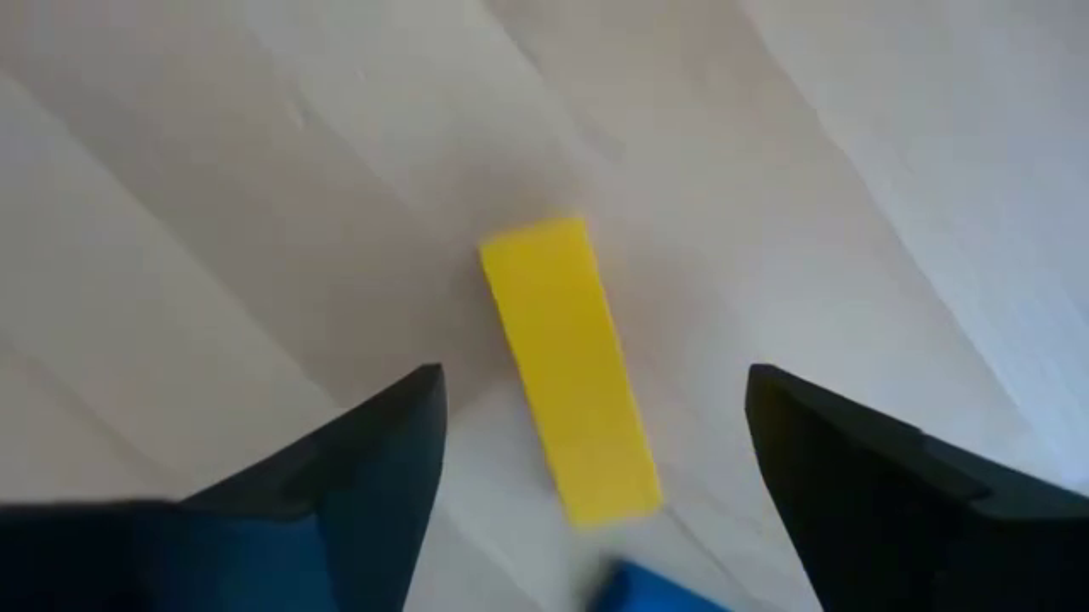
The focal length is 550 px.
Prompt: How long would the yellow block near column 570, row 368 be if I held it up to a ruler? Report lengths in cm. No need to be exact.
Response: 7 cm.

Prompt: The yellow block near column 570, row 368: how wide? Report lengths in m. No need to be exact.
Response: 0.02 m.

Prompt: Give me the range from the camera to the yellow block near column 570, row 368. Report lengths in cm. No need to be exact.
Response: 12 cm.

